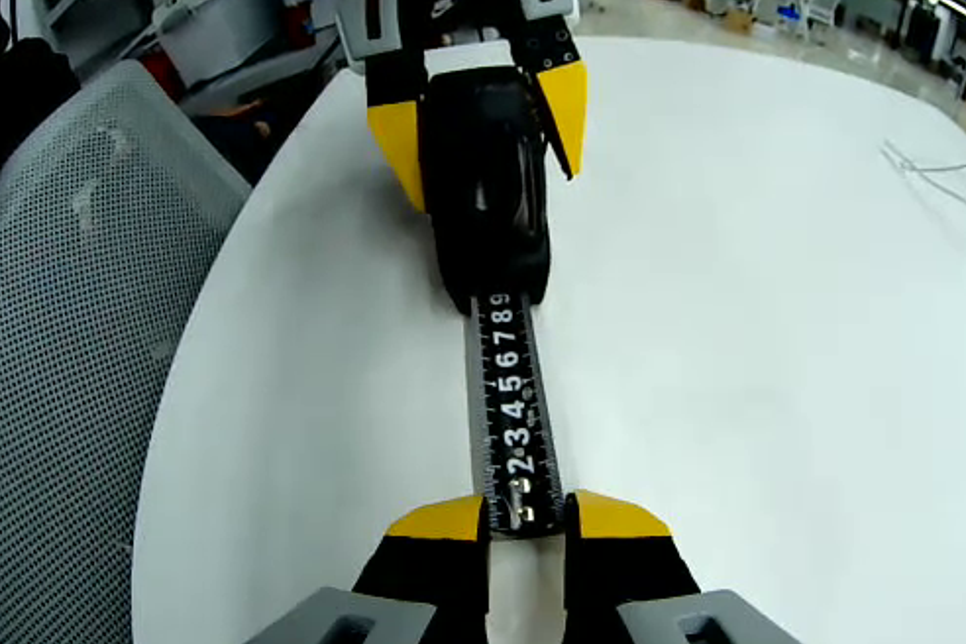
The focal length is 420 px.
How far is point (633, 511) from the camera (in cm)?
8.7
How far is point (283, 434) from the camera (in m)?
0.14
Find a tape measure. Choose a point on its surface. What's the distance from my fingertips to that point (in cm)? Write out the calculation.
Where the fingertips would meet: at (540, 480), depth ~ 12.5 cm
Tape measure: at (521, 487), depth ~ 11.5 cm
Ahead = object depth - fingertip depth = 11.5 - 12.5 = -1.0 cm
Right of the fingertips ~ -0.6 cm
Down from the fingertips ~ -0.3 cm
Straight-line distance = sqrt(ahead**2 + right**2 + down**2) = sqrt((-1.0)**2 + (-0.6)**2 + (-0.3)**2) = 1.2 cm
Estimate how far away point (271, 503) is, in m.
0.12
